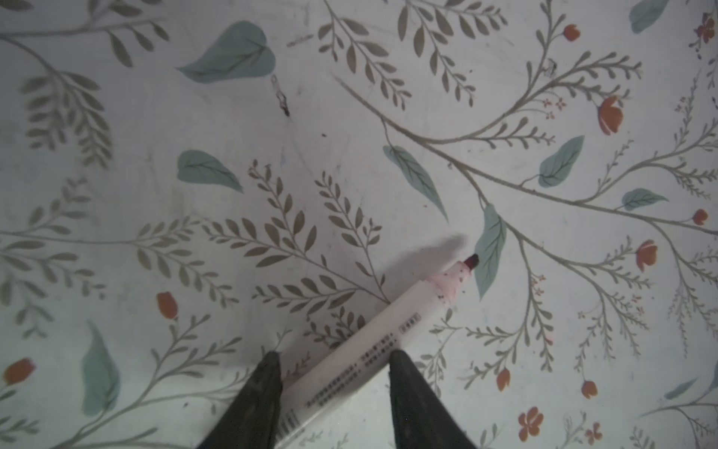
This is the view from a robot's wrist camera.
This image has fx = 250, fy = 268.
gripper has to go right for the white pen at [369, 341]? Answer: yes
